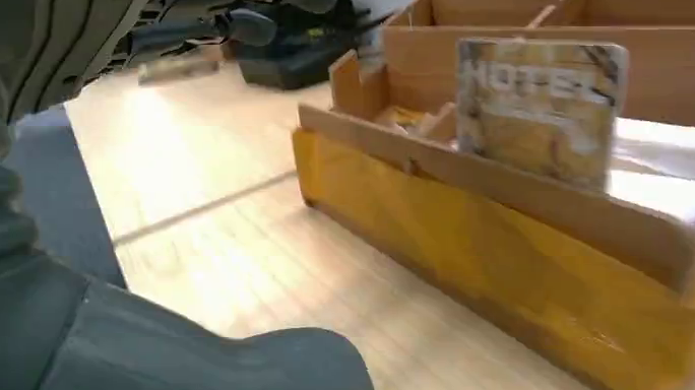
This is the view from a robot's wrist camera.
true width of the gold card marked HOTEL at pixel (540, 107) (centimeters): 5
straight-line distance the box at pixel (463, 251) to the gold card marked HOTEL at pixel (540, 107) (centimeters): 7
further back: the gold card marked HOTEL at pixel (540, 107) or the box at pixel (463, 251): box
